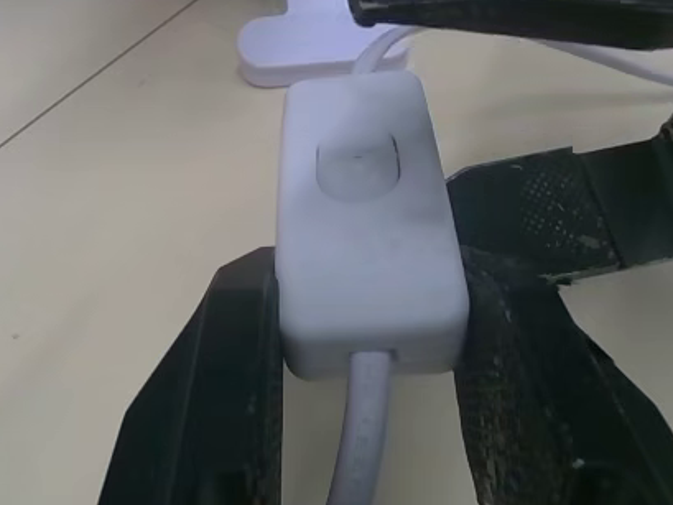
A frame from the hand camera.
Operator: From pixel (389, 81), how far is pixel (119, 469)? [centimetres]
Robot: 7.2
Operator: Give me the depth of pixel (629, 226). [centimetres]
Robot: 15.0
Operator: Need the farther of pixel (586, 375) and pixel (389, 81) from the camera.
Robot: pixel (389, 81)
